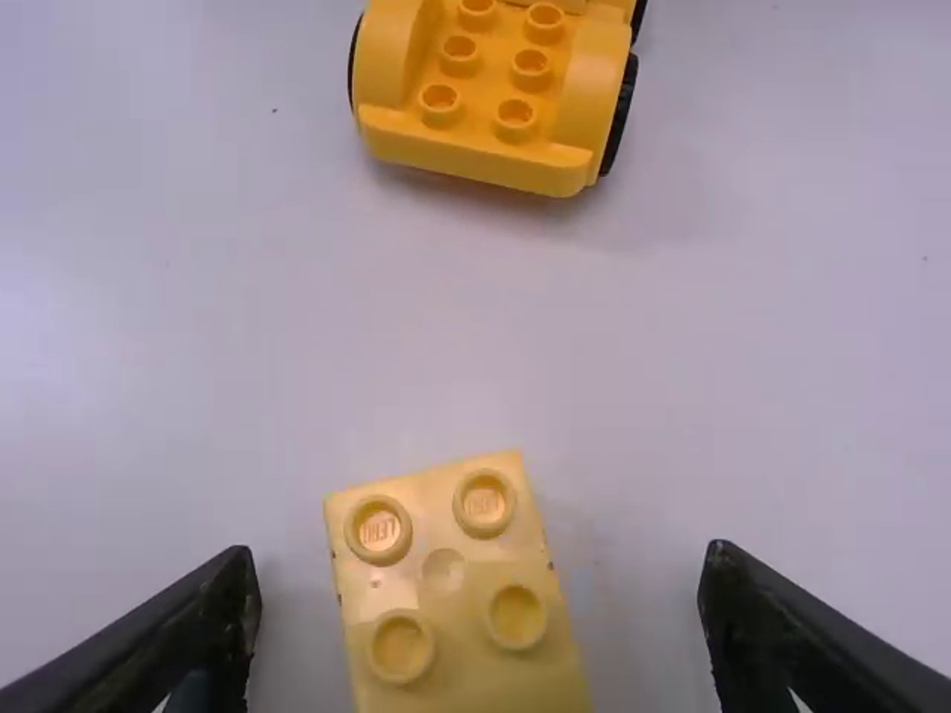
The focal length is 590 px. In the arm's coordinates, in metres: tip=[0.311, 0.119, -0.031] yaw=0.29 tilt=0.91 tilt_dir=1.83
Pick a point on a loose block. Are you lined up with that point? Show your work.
Loose block: pixel (458, 593)
Spot straight below the gripper: (481, 576)
Error right in the image ~ -0.003 m
Error up in the image ~ -0.004 m
Image right, in the arm's axes = (cos(yaw), sin(yaw)) = (cos(0.29), sin(0.29)) = (0.958, 0.286)
Image up, in the arm's axes = (-sin(yaw), cos(yaw)) = (-0.286, 0.958)
Move = error right * image right + error up * image up = -0.003 * (0.958, 0.286) + (-0.004) * (-0.286, 0.958) = (-0.002, -0.005) m
New position = tip + move = (0.311, 0.119) + (-0.002, -0.005) = (0.309, 0.114) m
Length of the move = sqrt((-0.002)**2 + (-0.005)**2) = 0.005 m
Lined up (within 0.02 m)? 0.005 < 0.02, so yes
